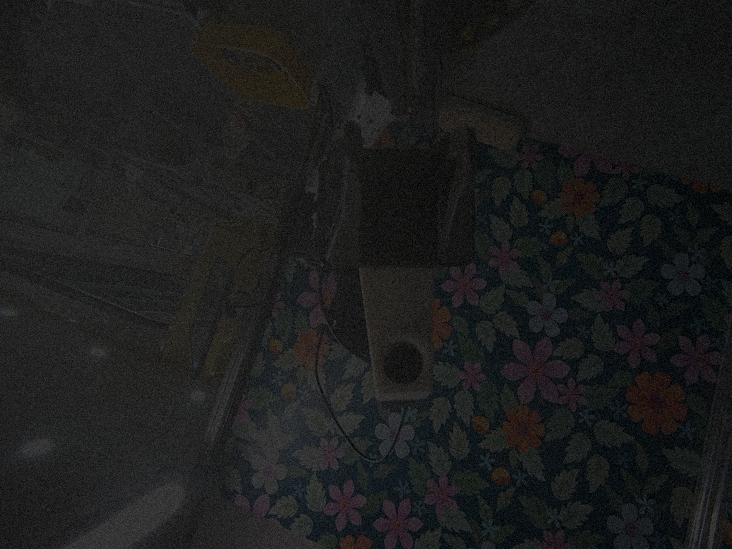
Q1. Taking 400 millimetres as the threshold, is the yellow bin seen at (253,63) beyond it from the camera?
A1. Yes

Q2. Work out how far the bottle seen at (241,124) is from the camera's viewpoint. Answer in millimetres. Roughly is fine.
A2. 852 millimetres

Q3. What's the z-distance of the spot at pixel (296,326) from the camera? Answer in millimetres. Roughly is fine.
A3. 760 millimetres

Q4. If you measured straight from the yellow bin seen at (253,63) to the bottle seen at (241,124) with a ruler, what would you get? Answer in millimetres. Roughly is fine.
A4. 157 millimetres

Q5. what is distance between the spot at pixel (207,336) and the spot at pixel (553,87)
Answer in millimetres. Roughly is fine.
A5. 754 millimetres

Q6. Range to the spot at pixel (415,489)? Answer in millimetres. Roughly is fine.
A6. 646 millimetres

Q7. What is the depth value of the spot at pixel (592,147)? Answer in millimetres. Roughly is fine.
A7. 575 millimetres

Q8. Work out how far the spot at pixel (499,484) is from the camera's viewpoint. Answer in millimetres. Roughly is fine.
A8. 610 millimetres

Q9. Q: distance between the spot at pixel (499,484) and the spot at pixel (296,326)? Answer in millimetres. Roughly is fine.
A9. 550 millimetres

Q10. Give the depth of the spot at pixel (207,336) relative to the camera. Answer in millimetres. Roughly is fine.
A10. 631 millimetres

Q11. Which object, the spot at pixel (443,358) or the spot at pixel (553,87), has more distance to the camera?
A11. The spot at pixel (443,358)

